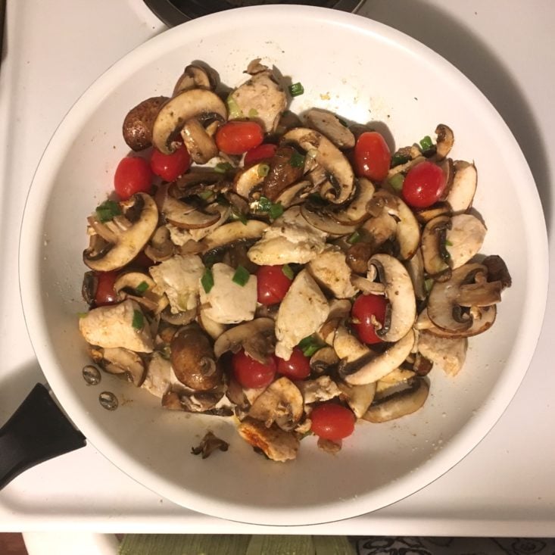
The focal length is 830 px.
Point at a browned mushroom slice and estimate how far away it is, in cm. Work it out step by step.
Pixel: (121, 234)
Edge pixels: (89, 267), (154, 201)
Size in the image = √((154 − 89)² + (267 − 201)²) = 93 px
Real size ≈ 5.1 cm
Distance from the camera = focal length × real size ÷ size in the image = 830 × 5.1 ÷ 93 = 45.5 cm
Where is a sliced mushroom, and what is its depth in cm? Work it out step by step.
Pixel: (395, 297)
Edge pixels: (388, 254), (400, 338)
Size in the image = √((400 − 388)² + (338 − 254)²) = 85 px
Real size ≈ 4.6 cm
Distance from the camera = focal length × real size ÷ size in the image = 830 × 4.6 ÷ 85 = 44.9 cm
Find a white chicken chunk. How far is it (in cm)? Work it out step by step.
Pixel: (300, 313)
Edge pixels: (282, 357), (313, 279)
Size in the image = √((313 − 282)² + (357 − 279)²) = 84 px
Real size ≈ 4.6 cm
Distance from the camera = focal length × real size ÷ size in the image = 830 × 4.6 ÷ 84 = 45.5 cm
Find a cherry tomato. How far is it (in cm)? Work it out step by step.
Pixel: (367, 316)
Edge pixels: (365, 342), (371, 294)
Size in the image = √((371 − 365)² + (342 − 294)²) = 48 px
Real size ≈ 2.7 cm
Distance from the camera = focal length × real size ÷ size in the image = 830 × 2.7 ÷ 48 = 46.7 cm
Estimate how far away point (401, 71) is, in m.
0.453
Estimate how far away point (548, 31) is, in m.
0.486
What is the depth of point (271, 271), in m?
0.467
